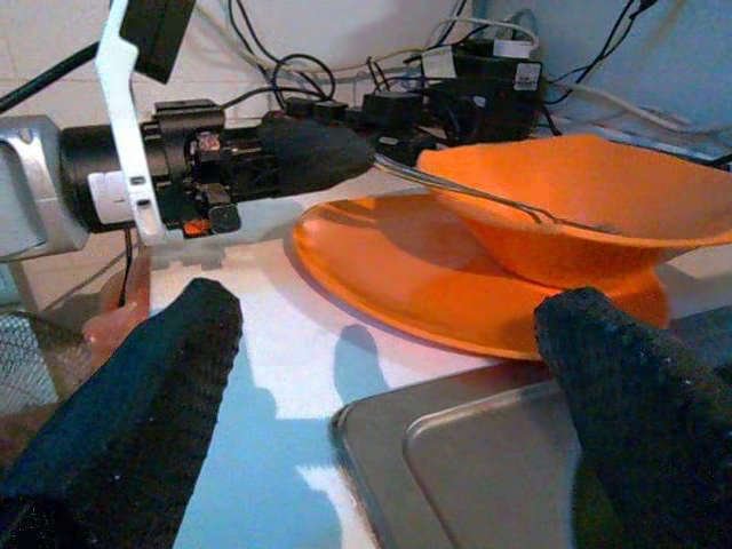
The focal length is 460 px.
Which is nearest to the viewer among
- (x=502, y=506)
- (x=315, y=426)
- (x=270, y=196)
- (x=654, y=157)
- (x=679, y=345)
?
(x=679, y=345)

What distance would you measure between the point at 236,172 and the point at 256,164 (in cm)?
1.0

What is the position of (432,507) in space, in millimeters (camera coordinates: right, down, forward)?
(25, 81, 154)

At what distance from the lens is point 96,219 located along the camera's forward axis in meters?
0.210

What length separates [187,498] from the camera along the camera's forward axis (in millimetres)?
73

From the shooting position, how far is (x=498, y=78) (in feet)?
2.020

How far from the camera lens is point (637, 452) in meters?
0.069

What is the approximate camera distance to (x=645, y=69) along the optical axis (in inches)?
20.47

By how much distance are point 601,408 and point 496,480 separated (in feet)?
0.331

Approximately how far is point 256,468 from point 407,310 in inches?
4.53

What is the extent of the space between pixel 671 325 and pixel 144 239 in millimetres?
285

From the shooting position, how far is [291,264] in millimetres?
298

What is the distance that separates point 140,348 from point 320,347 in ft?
0.525

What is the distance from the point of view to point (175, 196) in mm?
213

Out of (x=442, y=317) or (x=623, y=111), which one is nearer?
(x=442, y=317)

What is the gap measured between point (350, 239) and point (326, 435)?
0.161m

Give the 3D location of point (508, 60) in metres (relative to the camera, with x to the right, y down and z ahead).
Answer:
(0.201, -0.279, 0.612)

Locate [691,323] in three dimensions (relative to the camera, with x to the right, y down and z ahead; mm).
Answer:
(192, 32, 261)

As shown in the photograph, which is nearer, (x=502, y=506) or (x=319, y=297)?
(x=502, y=506)

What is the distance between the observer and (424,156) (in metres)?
0.317

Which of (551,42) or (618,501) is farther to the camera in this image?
(551,42)

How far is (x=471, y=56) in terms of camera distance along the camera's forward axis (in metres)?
0.632

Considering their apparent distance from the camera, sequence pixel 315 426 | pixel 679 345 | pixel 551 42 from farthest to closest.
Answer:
pixel 551 42 > pixel 315 426 > pixel 679 345
